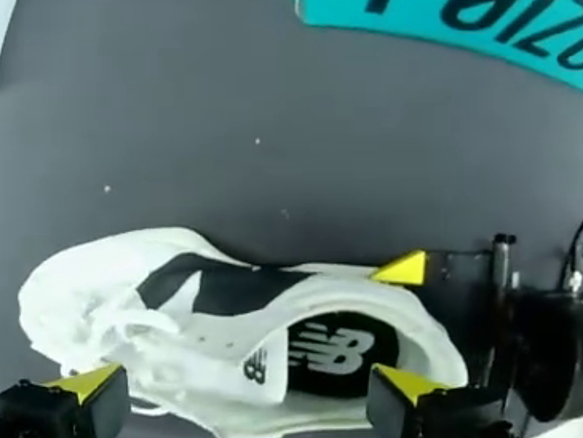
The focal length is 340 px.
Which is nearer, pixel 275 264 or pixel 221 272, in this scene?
pixel 221 272

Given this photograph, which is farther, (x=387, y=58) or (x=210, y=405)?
(x=387, y=58)

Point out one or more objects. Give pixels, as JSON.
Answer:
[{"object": "shoe", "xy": [85, 309]}]

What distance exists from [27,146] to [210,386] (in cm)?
26.5

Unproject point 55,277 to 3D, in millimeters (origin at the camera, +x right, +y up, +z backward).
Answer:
(-161, -38, -187)

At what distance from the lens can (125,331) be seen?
0.492 ft

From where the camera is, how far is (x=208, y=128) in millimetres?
241

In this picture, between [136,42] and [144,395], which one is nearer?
[144,395]

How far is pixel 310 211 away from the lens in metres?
0.242

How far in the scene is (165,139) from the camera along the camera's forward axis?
0.787 feet

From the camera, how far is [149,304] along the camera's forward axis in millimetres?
165

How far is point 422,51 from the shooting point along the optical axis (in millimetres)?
251

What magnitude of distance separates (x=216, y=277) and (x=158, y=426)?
0.553ft

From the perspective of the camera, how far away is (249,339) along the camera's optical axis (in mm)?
139

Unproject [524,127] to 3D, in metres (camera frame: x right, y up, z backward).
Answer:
(0.221, 0.089, -0.253)

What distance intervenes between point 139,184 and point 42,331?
0.429 feet

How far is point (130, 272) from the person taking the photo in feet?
0.606

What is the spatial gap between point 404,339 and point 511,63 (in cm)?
27.9
